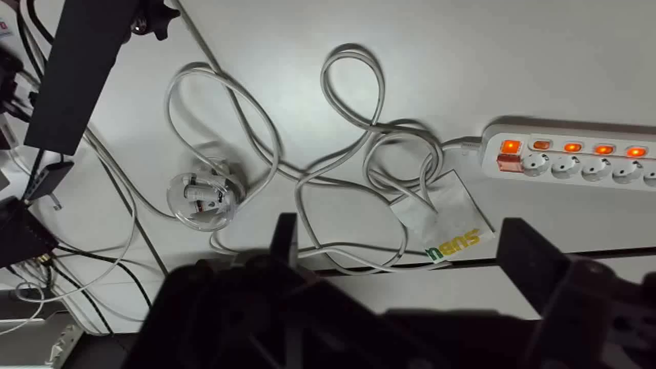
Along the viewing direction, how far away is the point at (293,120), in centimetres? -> 61.3 cm
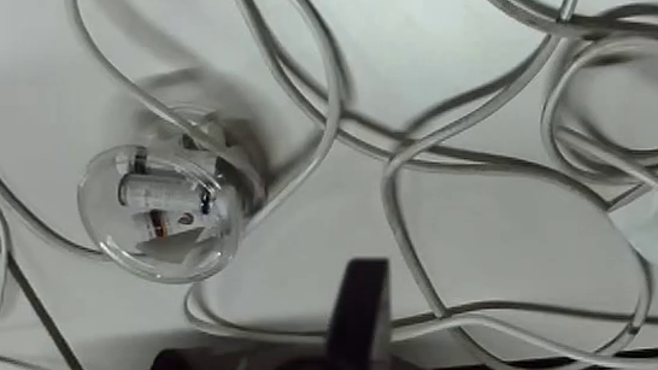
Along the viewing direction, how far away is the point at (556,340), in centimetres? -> 72.6 cm
